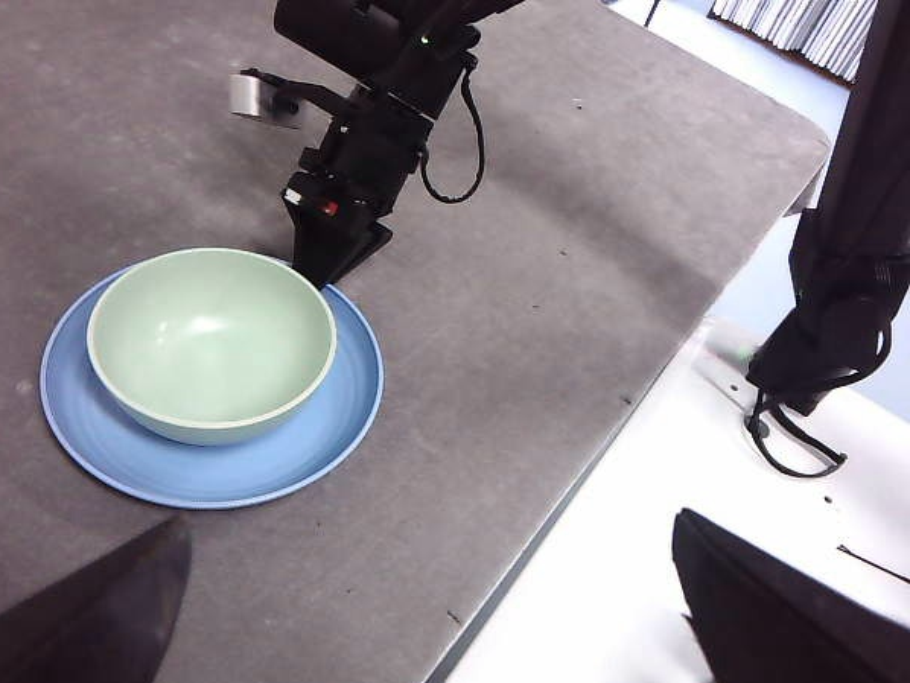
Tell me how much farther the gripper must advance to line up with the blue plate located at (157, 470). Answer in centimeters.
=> 24.7
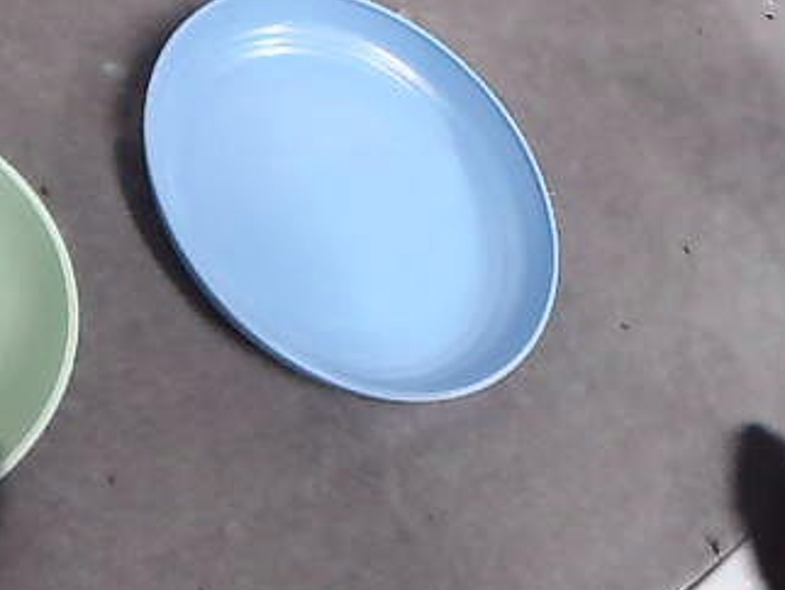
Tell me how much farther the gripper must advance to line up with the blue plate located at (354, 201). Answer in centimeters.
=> 34.6
